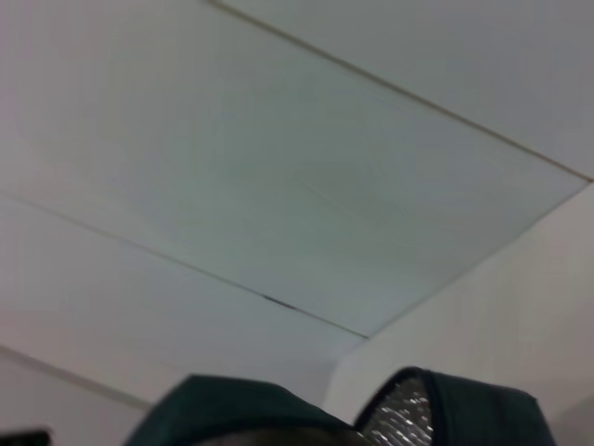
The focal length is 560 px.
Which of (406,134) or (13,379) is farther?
(13,379)

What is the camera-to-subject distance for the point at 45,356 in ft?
3.814

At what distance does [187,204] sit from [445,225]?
24.7cm

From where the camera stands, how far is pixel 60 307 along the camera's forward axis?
34.02 inches

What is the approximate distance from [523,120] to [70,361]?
103.9 cm

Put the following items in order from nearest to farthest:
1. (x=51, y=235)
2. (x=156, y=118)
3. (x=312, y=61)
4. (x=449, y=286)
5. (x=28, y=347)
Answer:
(x=312, y=61)
(x=156, y=118)
(x=449, y=286)
(x=51, y=235)
(x=28, y=347)

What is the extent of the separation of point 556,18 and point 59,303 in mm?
768

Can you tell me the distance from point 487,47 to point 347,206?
0.629ft

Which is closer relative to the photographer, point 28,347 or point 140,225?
point 140,225

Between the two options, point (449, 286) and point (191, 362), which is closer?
point (449, 286)

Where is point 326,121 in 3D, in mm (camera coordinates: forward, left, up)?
(429, -18, 79)

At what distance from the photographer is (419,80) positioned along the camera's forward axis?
0.382 metres

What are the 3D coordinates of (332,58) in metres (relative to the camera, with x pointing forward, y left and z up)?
(0.385, -0.020, 0.114)

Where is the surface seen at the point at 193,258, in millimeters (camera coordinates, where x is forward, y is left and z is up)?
(633, 124, -38)

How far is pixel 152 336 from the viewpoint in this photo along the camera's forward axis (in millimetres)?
866

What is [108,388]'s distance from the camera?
1.271 m

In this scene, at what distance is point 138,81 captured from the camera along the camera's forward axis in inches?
17.32

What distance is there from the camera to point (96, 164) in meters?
0.538

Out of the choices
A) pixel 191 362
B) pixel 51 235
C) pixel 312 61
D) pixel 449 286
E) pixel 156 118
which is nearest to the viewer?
pixel 312 61

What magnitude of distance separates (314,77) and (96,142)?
226 mm

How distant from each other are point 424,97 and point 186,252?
33.9 centimetres

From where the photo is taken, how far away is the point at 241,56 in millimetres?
399

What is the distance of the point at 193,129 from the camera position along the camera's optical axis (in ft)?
1.536
